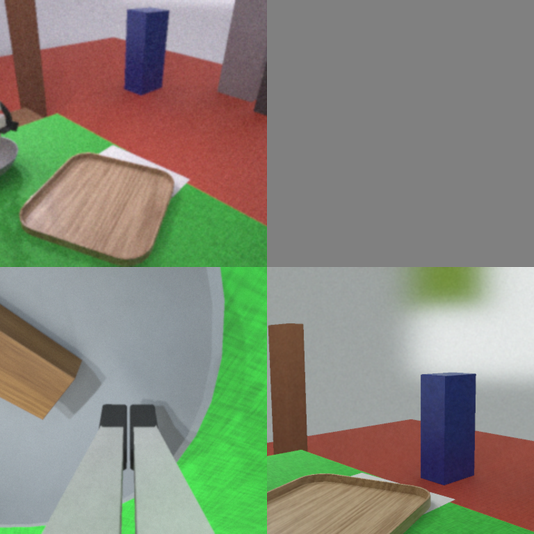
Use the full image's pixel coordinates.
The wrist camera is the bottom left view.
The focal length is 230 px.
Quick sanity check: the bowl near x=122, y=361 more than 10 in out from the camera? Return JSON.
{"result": false}
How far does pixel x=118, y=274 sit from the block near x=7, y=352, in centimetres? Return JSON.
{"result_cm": 5.5}
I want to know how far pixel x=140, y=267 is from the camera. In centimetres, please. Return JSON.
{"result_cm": 7.7}
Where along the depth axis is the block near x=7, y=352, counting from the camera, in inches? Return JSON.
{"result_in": 3.7}
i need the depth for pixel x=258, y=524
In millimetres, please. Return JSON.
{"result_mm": 232}
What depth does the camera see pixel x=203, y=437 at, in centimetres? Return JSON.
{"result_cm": 16.0}
